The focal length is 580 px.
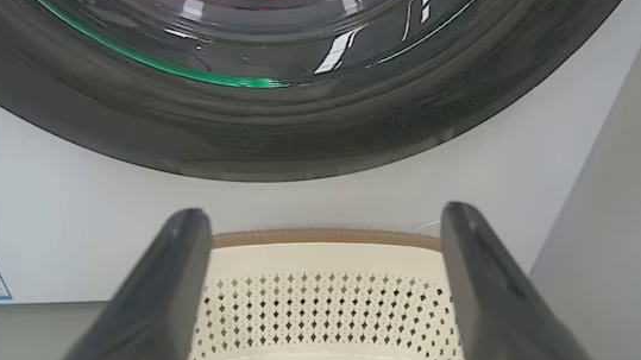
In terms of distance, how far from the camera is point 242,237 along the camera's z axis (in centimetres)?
51.7

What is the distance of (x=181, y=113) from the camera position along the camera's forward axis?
16.75 inches

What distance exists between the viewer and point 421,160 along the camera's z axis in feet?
1.578

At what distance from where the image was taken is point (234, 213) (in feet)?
1.704

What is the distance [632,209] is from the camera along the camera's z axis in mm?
824

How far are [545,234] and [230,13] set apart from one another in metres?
0.345

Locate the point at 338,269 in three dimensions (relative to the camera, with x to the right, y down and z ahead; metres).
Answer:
(0.017, 0.083, 0.538)

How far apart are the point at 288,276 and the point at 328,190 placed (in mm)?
95

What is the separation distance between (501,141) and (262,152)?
0.628ft

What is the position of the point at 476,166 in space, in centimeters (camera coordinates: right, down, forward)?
(13.1, -1.0, 48.4)

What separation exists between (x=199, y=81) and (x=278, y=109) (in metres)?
0.059

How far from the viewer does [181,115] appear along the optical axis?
427mm

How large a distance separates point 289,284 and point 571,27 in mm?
329

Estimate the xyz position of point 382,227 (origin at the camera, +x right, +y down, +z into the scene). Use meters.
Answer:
(0.057, 0.044, 0.535)

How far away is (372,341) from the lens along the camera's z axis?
580mm

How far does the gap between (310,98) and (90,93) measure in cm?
15.3

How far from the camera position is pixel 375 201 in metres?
0.515

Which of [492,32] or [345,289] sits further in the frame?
[345,289]

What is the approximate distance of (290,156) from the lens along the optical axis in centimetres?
44.4
